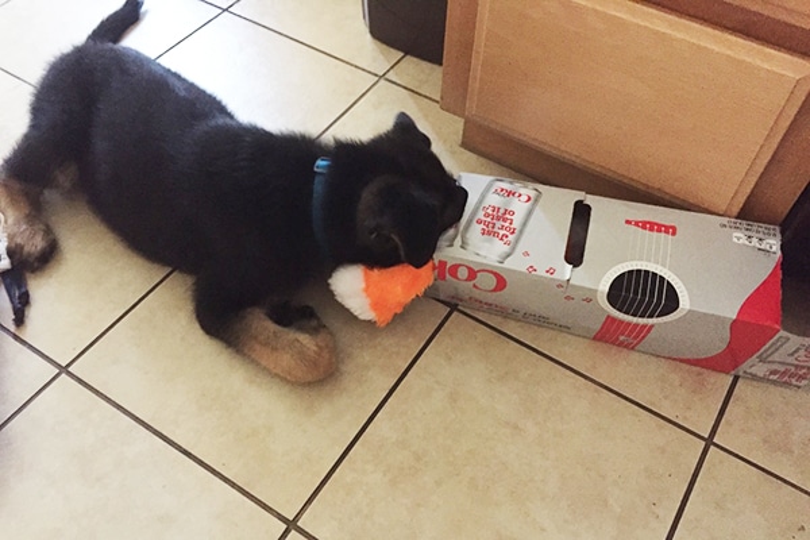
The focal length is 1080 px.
1. I'm curious how long the coke box located at (625,276) is. In centimeters, please. Return JSON.
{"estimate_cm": 36.4}
2. In the real world, how wide is the coke box located at (625,276)? In centimeters, please. Return JSON.
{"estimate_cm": 13.6}
3. So how far is the coke box located at (625,276) from the orange and white plush toy located at (380,289)? In centimeters, please. Return JSON.
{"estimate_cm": 23.6}
